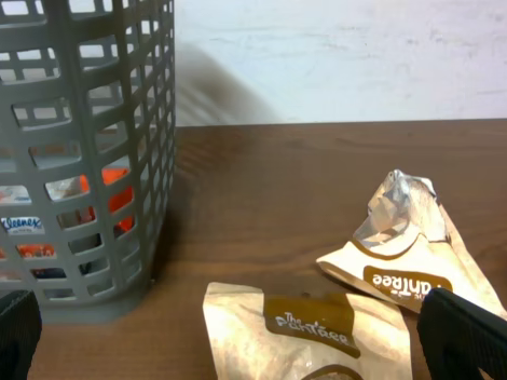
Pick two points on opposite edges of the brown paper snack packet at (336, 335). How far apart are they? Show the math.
Physical span ≈ 14.9 cm
Endpoints: (208, 335), (408, 335)
Span in pixels = 408 - 208 = 200 px
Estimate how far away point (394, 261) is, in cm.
29.9
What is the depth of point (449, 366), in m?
0.080
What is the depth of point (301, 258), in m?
0.340
